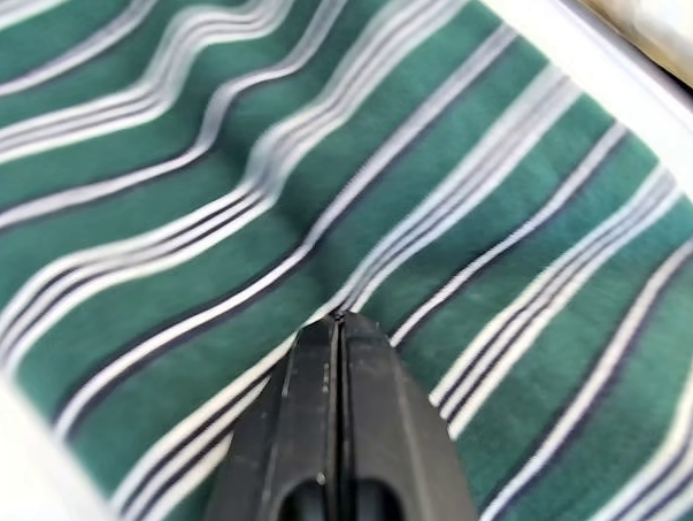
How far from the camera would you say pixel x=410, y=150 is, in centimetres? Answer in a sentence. From the viewpoint of this photo, pixel x=410, y=150 is 10.2 cm away.
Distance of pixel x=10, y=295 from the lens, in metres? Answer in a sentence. Looking through the camera, pixel x=10, y=295 is about 0.090 m away.
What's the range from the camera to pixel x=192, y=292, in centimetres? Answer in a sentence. The range from the camera to pixel x=192, y=292 is 9.4 cm.
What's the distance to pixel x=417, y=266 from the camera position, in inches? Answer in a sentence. In this image, the depth of pixel x=417, y=266 is roughly 3.8 in.
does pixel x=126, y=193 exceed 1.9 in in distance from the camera Yes.
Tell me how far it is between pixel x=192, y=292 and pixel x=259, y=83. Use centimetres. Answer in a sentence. The Euclidean distance from pixel x=192, y=292 to pixel x=259, y=83 measures 7.3 cm.
